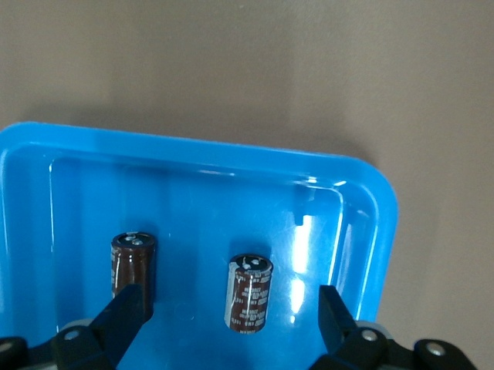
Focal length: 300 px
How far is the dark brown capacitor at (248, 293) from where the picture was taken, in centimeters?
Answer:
19.3 centimeters
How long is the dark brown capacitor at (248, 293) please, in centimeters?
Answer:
5.2 centimeters
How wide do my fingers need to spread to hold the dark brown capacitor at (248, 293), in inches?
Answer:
1.1 inches
